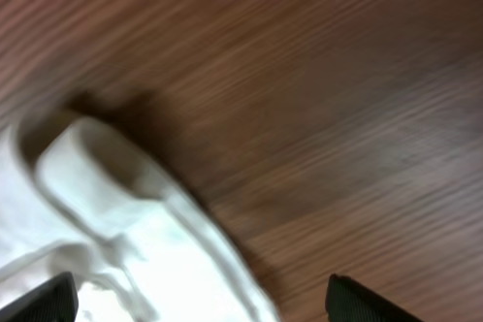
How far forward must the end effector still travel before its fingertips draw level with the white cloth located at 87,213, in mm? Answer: Around 35 mm to go.
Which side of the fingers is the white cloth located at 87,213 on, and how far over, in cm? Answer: Roughly 4.8 cm left for the white cloth located at 87,213.
